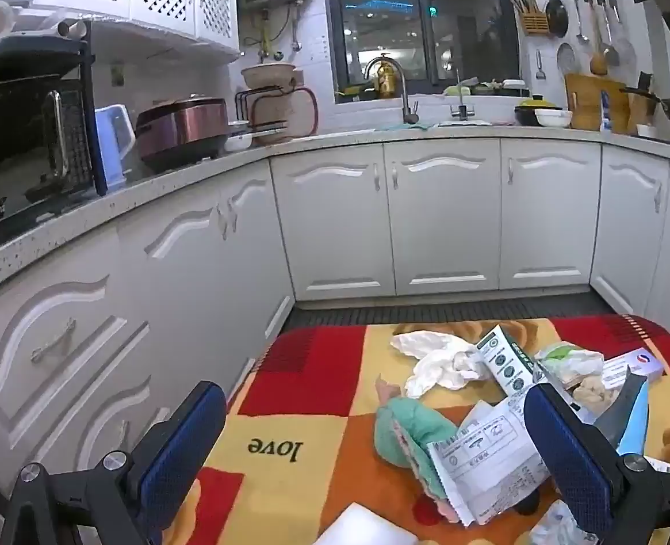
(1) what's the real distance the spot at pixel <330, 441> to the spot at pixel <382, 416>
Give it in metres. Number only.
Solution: 0.069
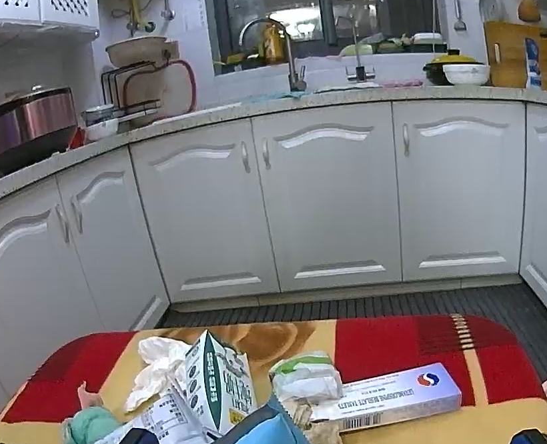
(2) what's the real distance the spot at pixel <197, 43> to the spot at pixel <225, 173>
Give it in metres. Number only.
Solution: 0.827
